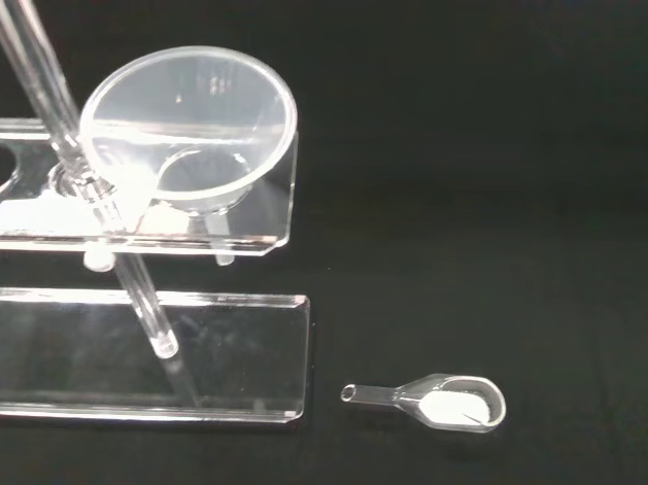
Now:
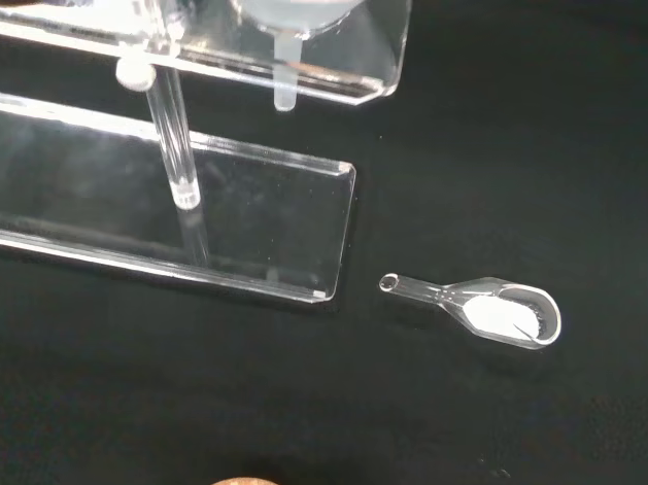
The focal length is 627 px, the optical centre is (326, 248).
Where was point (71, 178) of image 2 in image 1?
[68, 349]
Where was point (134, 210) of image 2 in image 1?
[123, 367]
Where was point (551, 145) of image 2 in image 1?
[474, 252]
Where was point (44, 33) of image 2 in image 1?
[25, 243]
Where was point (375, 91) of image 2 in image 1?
[272, 244]
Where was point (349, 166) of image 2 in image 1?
[303, 297]
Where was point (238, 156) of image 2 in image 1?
[207, 305]
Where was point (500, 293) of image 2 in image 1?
[445, 387]
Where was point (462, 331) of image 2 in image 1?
[420, 426]
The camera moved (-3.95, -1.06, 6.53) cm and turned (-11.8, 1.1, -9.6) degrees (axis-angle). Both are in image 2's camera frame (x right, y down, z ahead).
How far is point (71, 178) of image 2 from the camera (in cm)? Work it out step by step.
In image 1: (68, 349)
Lens distortion: small
Corrected for the turn = (68, 349) rotated by (11.8, -1.1, 9.6) degrees = (53, 174)
Parallax in x = 53 - 71 = -18 px
Pixels from centre = 53 - 326 = -273 px
Depth = (focal length · move right - pixels from centre · move ahead) / parallax = (627 · (-3.95) - (-273) · 6.53) / (-18) = (-2476.65 - (-1782.69)) / (-18) = -693.96 / (-18) = 38.6 cm
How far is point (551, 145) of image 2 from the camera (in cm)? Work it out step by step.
In image 1: (474, 252)
Lens distortion: small
Corrected for the turn = (474, 252) rotated by (11.8, -1.1, 9.6) degrees = (472, 146)
Parallax in x = 472 - 551 = -79 px
Pixels from centre = 472 - 326 = 146 px
Depth = (focal length · move right - pixels from centre · move ahead) / parallax = (627 · (-3.95) - 146 · 6.53) / (-79) = (-2476.65 - 953.38) / (-79) = -3430.03 / (-79) = 43.4 cm
